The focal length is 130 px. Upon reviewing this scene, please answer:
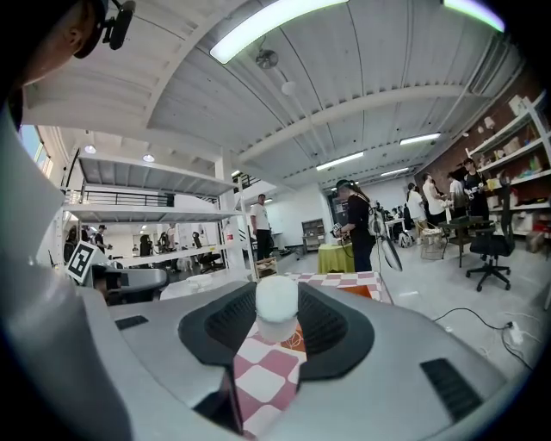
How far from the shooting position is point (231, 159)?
2626 mm

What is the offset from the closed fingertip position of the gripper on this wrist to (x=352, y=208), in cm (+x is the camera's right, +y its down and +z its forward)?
(83.2, -15.5, 119.2)

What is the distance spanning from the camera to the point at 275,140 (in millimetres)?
2287

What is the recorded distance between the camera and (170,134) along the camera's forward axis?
1.51 metres

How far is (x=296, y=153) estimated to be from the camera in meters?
3.15

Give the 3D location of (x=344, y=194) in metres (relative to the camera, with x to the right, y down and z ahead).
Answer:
(0.844, -0.299, 1.495)

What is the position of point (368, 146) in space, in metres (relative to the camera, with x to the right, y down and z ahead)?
(2.637, -2.050, 2.987)

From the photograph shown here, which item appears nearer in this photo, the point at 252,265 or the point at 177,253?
the point at 177,253

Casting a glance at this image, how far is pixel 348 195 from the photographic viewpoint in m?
1.47

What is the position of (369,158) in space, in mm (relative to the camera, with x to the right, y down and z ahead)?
(3101, -2014, 3568)

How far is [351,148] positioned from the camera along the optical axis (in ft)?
10.15

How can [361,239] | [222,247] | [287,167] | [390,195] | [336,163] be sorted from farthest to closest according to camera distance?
[390,195], [287,167], [336,163], [222,247], [361,239]

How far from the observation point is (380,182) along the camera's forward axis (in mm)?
4579

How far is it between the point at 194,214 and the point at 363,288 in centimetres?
160.0

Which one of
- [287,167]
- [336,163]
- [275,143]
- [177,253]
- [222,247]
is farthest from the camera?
[287,167]

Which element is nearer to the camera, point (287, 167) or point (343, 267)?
point (343, 267)

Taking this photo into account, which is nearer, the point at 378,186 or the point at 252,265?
the point at 252,265

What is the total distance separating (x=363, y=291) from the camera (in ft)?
1.31

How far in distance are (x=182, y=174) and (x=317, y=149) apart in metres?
3.04

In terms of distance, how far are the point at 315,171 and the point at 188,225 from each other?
5.56 meters

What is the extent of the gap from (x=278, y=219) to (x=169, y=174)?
184.21 inches

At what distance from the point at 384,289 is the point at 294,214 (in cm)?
415.8

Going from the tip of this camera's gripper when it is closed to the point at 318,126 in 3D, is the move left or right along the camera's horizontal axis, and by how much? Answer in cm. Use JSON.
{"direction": "right", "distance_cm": 84.1}

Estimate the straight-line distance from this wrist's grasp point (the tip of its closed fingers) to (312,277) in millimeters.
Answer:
741

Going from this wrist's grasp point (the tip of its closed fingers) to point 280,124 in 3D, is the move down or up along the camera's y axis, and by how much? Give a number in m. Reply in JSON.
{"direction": "up", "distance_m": 1.778}

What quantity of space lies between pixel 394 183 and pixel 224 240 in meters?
6.56

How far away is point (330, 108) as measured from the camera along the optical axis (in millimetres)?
1710
